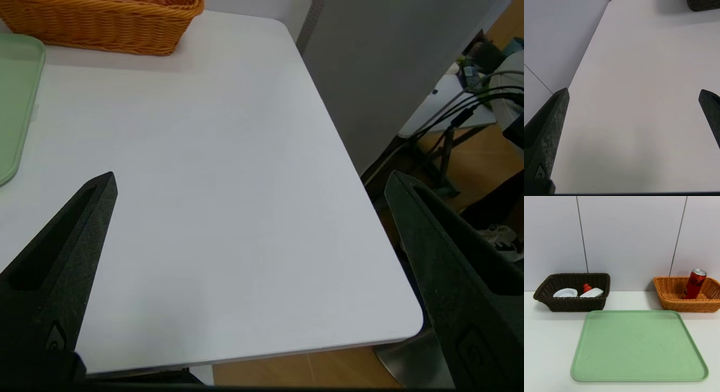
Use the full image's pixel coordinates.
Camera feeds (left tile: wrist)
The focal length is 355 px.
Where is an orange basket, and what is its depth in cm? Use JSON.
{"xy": [96, 21], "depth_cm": 46.2}
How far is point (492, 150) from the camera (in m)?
1.88
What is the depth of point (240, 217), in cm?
38.2
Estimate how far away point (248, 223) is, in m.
0.38
